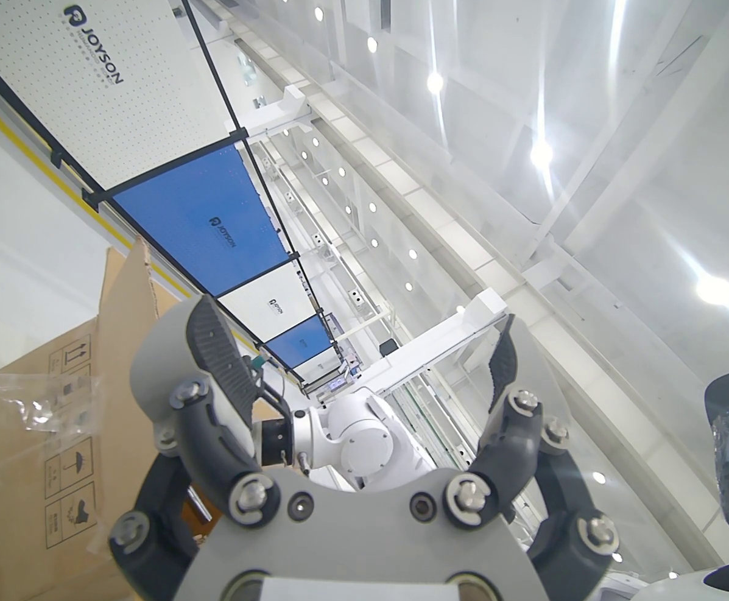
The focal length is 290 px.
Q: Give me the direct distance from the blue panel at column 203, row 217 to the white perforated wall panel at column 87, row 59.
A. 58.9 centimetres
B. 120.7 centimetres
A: B
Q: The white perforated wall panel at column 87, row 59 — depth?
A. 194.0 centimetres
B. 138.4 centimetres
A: B
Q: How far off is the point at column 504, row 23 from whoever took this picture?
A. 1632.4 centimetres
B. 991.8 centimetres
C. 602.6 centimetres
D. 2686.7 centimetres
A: C
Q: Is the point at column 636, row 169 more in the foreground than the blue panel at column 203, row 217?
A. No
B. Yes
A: A
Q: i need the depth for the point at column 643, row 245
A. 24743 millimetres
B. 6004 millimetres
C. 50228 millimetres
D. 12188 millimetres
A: B
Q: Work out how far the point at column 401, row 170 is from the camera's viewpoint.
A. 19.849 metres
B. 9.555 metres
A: B
